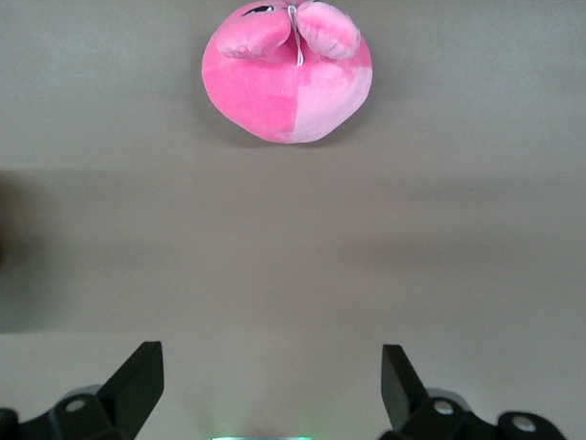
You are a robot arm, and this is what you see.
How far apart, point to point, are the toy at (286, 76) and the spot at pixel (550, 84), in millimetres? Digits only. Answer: 387
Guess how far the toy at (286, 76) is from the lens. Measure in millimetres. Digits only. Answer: 335
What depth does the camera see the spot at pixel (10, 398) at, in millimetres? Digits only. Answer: 631
